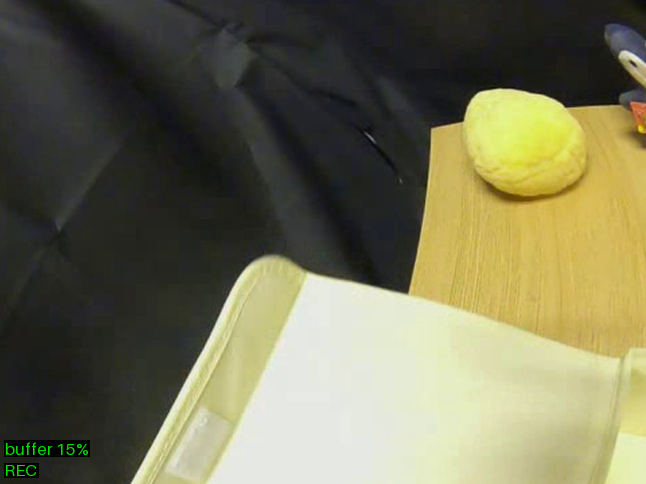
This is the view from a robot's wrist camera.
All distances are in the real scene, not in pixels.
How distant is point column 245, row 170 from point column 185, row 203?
Roughly 17.3 centimetres in a straight line.

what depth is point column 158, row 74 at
Maybe 77.0 centimetres.

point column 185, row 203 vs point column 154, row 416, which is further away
Point column 185, row 203, it's more distant.

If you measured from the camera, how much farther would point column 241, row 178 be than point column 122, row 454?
By about 31.4 centimetres.

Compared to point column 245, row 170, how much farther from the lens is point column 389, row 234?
The gap is 18.8 centimetres.

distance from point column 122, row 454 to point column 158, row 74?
Approximately 80.5 centimetres.

